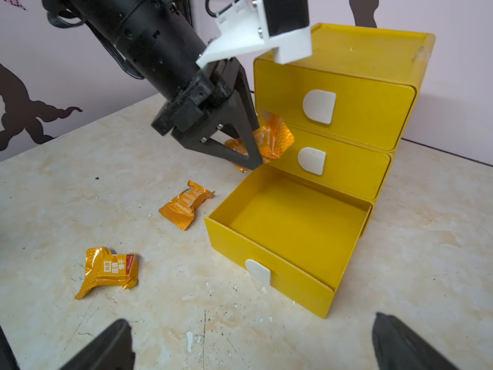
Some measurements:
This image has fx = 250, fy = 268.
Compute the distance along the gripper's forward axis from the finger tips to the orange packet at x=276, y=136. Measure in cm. 19.2 cm
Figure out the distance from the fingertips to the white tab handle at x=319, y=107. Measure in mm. 260 mm
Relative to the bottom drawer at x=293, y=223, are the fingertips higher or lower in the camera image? Lower
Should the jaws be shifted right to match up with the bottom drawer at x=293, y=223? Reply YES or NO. YES
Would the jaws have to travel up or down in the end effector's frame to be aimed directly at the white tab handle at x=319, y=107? Up
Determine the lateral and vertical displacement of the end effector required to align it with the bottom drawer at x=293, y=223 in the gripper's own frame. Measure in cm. Right 6.0 cm, down 14.8 cm
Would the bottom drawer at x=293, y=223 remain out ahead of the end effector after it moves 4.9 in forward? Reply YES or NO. YES
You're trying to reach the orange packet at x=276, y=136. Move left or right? Right
